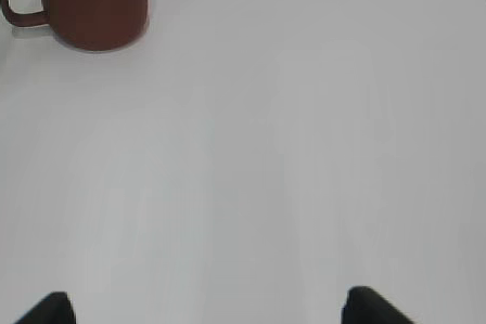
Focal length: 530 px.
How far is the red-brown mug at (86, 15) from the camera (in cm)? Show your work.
Physical span ≈ 11.1 cm
Endpoints: (4, 15), (146, 15)
Span in the image = 146 − 4 = 142 px
Depth = focal length × physical span / span in the image = 530 × 11.1 / 142 = 41.4 cm
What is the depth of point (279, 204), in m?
0.349
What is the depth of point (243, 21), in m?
0.461
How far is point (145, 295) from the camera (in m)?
0.311
